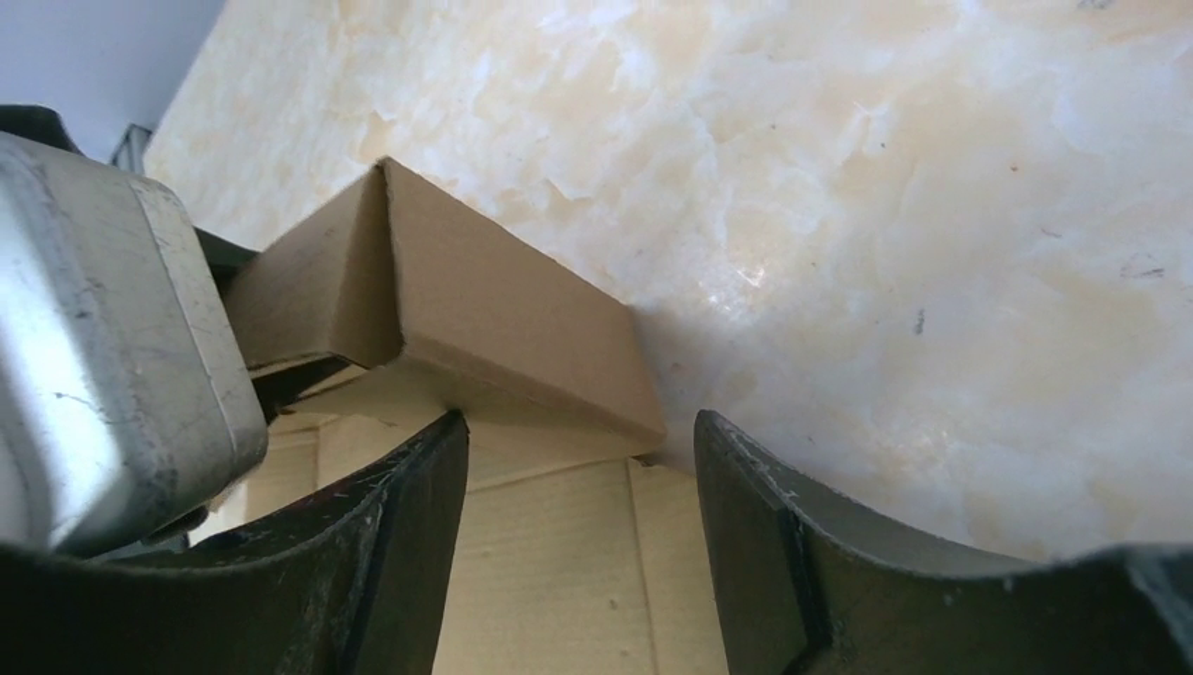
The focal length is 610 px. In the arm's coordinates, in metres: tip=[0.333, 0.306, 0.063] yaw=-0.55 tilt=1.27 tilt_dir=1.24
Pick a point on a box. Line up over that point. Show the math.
Box: pixel (400, 288)
Spot straight below the gripper: (580, 425)
Offset right in the picture ~ -0.006 m
Offset up in the picture ~ 0.020 m
Picture right, in the arm's axes = (cos(yaw), sin(yaw)) = (cos(-0.55), sin(-0.55)) = (0.853, -0.523)
Picture up, in the arm's axes = (-sin(yaw), cos(yaw)) = (0.523, 0.853)
Move = offset right * picture right + offset up * picture up = -0.006 * (0.853, -0.523) + 0.020 * (0.523, 0.853) = (0.005, 0.020) m
New position = tip + move = (0.333, 0.306) + (0.005, 0.020) = (0.338, 0.326) m
Distance to move = sqrt(0.005**2 + 0.020**2) = 0.021 m
Lined up before the move (within 0.02 m)? 0.021 >= 0.02, so no
